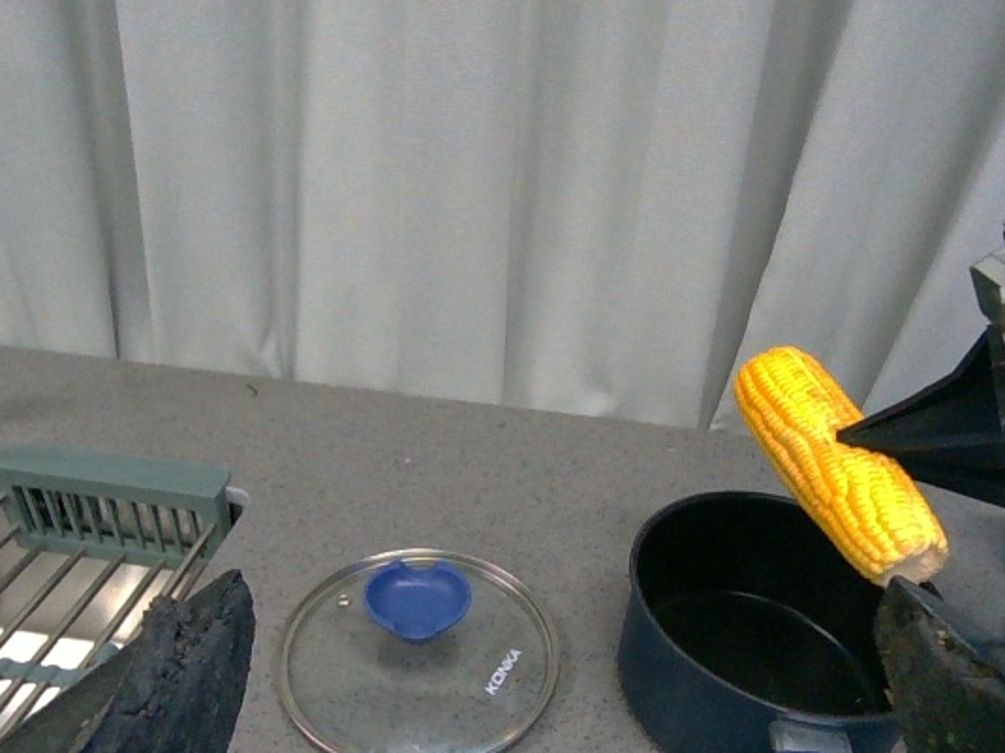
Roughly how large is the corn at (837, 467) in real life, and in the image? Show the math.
Physical span ≈ 12.5 cm
Edges: (753, 357), (923, 580)
Apparent span = √((923 - 753)² + (580 - 357)²) = 280 px
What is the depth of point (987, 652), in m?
0.080
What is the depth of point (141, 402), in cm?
69.2
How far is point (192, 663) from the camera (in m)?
0.080
